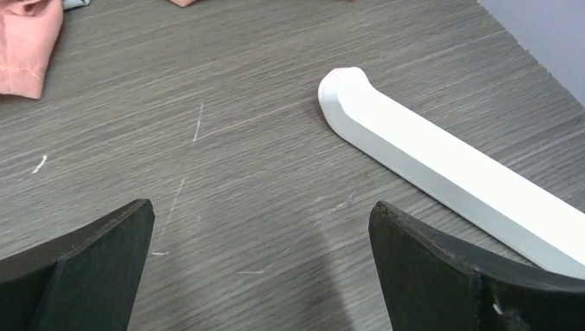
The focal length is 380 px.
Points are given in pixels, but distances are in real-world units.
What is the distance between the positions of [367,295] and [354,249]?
2.3 cm

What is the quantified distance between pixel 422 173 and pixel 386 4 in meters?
0.153

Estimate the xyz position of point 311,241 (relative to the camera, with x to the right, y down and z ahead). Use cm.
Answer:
(1.0, 4.0, 19.9)

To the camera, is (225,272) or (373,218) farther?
(225,272)

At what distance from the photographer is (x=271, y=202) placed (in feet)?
0.678

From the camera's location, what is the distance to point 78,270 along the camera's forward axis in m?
0.089

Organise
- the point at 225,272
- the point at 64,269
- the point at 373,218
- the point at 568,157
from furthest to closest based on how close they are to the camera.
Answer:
the point at 568,157 → the point at 225,272 → the point at 373,218 → the point at 64,269

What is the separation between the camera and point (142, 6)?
0.883 feet

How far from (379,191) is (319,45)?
0.378ft

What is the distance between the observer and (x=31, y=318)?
0.070m

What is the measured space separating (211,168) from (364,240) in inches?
3.66

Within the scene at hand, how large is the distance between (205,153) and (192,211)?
0.119 feet

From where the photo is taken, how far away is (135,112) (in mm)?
225

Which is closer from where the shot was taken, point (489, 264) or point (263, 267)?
point (489, 264)

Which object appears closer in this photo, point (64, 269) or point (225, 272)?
point (64, 269)

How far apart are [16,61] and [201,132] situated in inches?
4.64

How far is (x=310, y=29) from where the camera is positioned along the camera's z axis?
27.4 centimetres

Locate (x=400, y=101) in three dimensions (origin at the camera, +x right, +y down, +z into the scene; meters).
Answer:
(0.070, -0.041, 0.249)

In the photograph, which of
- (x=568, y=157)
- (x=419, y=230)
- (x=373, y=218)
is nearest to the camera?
(x=419, y=230)

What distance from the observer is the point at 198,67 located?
0.247m

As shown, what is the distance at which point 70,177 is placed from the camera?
20.1 centimetres

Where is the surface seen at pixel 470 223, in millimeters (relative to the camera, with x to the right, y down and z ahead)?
(97, 32, 213)

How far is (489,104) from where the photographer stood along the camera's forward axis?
0.836ft
